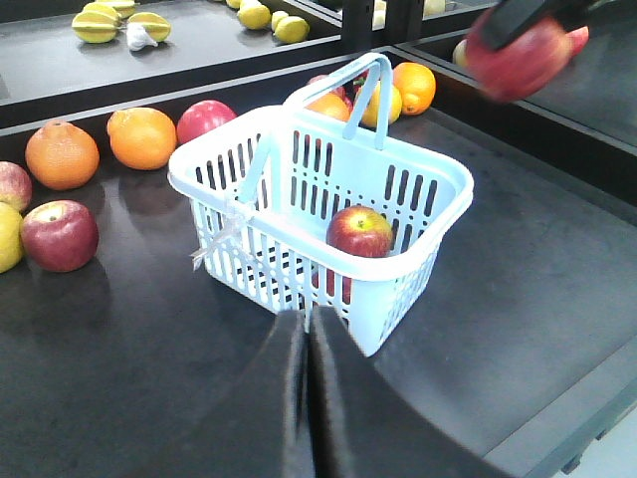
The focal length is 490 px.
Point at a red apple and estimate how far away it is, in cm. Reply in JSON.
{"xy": [359, 231], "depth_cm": 52.7}
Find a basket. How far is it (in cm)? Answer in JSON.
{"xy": [271, 236], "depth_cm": 41.5}
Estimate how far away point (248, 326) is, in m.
0.520
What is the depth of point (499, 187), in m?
0.736
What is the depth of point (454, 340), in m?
0.509
